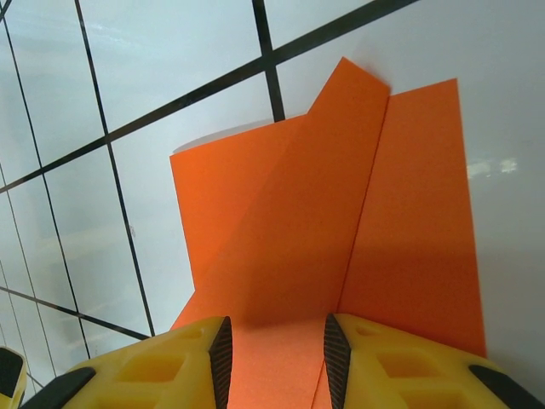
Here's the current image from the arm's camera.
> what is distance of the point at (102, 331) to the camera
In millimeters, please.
206
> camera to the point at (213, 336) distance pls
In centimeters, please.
7.7
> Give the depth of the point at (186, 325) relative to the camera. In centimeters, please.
8.3
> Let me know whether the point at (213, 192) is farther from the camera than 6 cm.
Yes.
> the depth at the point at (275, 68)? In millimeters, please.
90
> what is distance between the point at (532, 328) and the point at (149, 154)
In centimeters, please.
13.1
